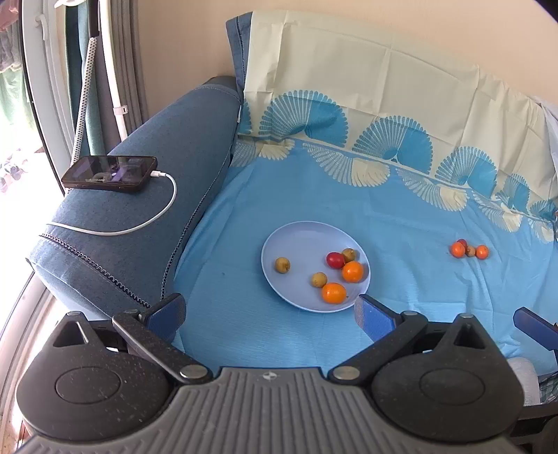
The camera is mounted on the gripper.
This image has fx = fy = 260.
Looking through the camera, the point at (118,131) is about seventy-three centimetres away.
The point at (464,183) appears at a camera distance of seventy centimetres.
Measured from the camera, the point at (404,279) is forty-six centimetres away.
When the point at (57,250) and the point at (429,115) are compared by camera distance, the farther is the point at (429,115).
The point at (278,171) is at a depth of sixty-five centimetres.
The point at (208,40) appears at a camera distance of seventy-one centimetres.
Measured point to point, the point at (118,131) and the point at (429,115) are one hundred one centimetres apart.
